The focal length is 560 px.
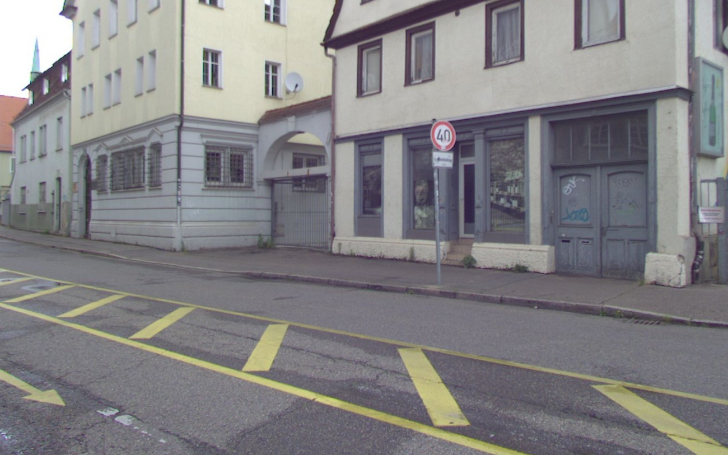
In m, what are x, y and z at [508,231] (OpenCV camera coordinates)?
(3.45, 0.10, 13.43)

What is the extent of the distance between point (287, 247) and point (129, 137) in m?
7.69

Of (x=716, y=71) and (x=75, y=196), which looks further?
(x=75, y=196)

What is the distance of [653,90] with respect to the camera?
420 inches

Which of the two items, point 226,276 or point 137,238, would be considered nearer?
point 226,276

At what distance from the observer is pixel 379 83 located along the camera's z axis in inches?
649

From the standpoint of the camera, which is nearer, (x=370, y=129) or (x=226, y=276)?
(x=226, y=276)

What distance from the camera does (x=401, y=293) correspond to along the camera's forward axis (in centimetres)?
1074

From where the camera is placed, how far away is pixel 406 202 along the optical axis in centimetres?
1550

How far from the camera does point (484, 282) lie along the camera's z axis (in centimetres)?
1139

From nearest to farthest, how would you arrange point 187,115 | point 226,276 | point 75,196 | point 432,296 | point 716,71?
point 432,296 → point 716,71 → point 226,276 → point 187,115 → point 75,196

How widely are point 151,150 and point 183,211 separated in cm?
290

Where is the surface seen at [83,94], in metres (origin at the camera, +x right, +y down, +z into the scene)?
(-13.25, -6.11, 26.04)

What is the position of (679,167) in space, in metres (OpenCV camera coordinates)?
(5.92, -1.11, 10.46)

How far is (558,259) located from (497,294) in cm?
320

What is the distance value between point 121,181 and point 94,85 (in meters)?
5.37

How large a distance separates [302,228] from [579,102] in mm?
13107

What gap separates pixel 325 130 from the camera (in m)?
18.1

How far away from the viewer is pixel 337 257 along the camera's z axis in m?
17.1

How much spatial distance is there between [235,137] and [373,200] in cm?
671

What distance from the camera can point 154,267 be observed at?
15.9 m

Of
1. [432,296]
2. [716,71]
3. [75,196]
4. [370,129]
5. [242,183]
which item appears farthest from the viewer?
[75,196]

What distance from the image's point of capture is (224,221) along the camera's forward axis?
2019 centimetres
